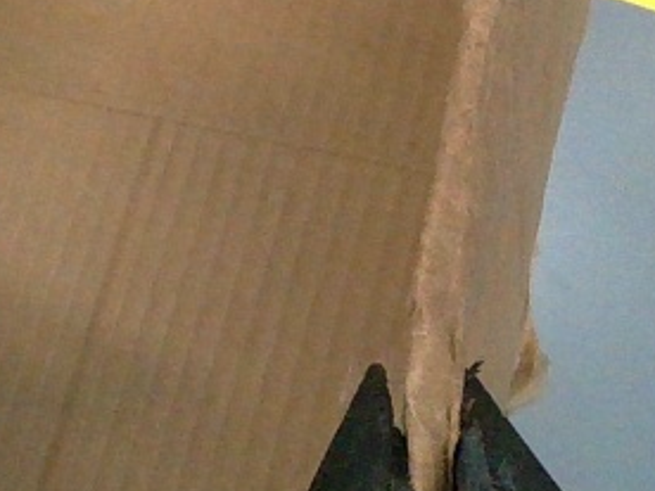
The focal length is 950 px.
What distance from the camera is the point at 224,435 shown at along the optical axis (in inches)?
10.30

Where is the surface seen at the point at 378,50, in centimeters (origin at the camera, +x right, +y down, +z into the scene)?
(1.5, -5.9, 28.3)

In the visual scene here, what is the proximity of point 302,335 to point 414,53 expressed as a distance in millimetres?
89

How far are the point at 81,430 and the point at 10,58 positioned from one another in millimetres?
125

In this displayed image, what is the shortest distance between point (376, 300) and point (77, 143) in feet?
0.351

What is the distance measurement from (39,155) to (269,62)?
7.8 centimetres

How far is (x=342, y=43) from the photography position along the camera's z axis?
11.27 inches

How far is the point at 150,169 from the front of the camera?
0.286 meters

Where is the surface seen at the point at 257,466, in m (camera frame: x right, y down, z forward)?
(-0.019, 0.058, 0.258)

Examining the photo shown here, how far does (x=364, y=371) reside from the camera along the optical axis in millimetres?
277

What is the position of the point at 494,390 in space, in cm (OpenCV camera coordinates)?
(2.1, 1.8, 12.2)

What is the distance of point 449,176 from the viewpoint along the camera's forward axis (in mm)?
91

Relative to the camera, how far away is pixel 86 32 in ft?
1.003

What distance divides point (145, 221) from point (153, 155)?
0.83 inches

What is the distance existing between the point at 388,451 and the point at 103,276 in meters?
0.210

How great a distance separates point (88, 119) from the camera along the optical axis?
0.966 ft

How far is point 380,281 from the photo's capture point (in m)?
0.261

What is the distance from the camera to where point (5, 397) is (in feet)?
0.902
